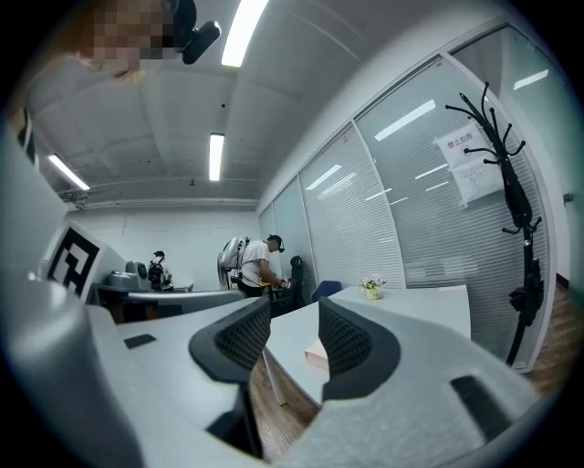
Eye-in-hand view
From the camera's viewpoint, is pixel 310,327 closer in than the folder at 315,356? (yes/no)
No
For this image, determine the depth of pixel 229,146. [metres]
About 2.650 metres
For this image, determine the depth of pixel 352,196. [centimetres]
About 125.2 centimetres
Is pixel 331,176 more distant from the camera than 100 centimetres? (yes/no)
Yes
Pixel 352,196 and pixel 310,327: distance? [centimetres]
About 115.4 centimetres
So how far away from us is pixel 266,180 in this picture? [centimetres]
About 320.1 centimetres
